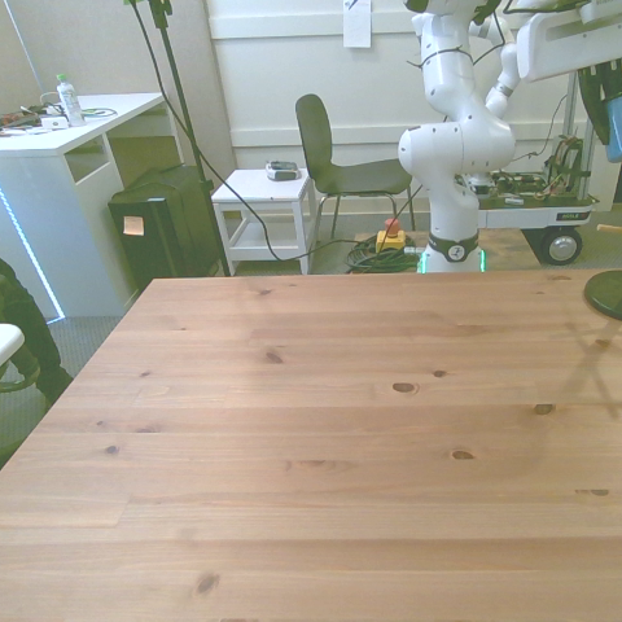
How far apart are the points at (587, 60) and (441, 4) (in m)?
0.509
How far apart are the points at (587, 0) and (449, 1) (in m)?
0.484
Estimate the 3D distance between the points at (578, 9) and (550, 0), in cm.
4.2
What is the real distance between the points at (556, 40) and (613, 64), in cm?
8.3
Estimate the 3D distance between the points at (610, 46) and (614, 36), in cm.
1.1
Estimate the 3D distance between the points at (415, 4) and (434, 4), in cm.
4.0
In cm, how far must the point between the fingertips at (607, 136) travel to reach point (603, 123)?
2.3
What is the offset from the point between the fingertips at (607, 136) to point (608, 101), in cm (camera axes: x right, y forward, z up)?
-0.8, -2.1, 3.8
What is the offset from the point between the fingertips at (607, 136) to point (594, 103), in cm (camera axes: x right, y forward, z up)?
-2.6, -2.2, 3.6
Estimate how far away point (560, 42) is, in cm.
63.0
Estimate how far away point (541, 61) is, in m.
0.634
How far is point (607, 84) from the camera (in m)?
0.654
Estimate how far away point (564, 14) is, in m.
0.620
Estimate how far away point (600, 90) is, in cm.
65.5
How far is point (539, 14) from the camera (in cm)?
61.4
